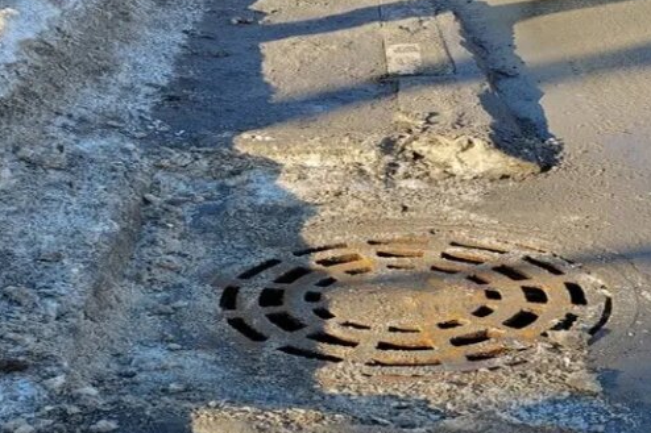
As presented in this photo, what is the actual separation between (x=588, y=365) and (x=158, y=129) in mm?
2318

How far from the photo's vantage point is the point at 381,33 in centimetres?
617

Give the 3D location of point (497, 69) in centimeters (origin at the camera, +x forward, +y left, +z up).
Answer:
(583, -80, 68)

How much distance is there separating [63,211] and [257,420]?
1418 mm

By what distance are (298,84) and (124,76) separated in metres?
0.77

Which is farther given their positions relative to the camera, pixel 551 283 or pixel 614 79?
pixel 614 79

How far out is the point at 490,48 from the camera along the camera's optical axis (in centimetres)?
613

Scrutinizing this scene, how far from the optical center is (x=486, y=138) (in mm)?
4858

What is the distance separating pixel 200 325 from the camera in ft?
12.6

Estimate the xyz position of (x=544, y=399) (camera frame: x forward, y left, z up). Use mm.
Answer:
(3354, -591, -494)

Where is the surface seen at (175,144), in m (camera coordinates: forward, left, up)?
(5.06, 0.59, 0.29)

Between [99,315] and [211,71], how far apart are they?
228 centimetres

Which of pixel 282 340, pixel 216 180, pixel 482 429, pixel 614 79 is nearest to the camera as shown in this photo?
pixel 482 429

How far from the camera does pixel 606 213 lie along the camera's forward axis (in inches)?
174

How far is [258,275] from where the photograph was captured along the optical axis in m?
4.13

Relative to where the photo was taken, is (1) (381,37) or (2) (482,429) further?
(1) (381,37)

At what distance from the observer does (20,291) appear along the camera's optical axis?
3755mm

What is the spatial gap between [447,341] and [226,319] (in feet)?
2.26

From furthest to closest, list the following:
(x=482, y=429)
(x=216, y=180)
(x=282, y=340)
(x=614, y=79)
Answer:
(x=614, y=79) > (x=216, y=180) > (x=282, y=340) > (x=482, y=429)

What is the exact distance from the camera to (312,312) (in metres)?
3.89

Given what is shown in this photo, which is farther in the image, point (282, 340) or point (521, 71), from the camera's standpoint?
point (521, 71)

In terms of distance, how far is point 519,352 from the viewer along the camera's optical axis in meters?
3.61

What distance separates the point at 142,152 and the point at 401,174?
101cm
